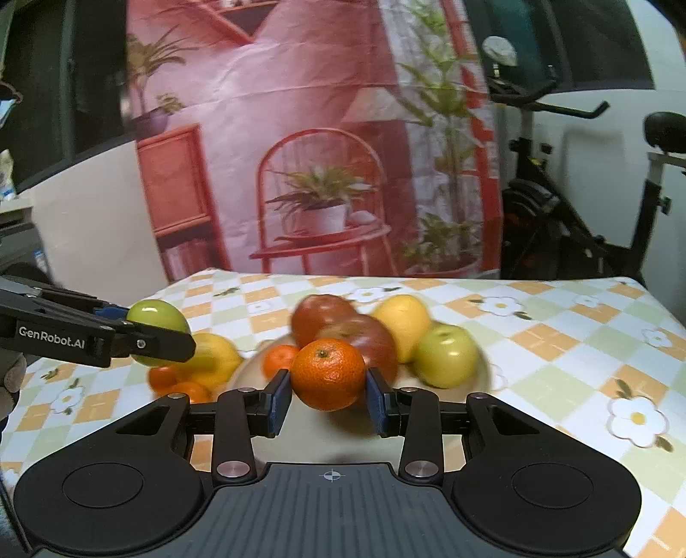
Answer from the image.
Q1. Estimate the tangerine at (327,371)'s real width, not how big it looks in the image. Report lengths in centimeters.
A1. 3.1

Q2. What is the Euclidean distance between the beige plate at (313,436) and the green apple at (446,355), in centimeters?
A2. 10.5

Q3. Can you tell me whether the green apple at (446,355) or the tangerine at (327,371) is closer to the camera?
A3. tangerine

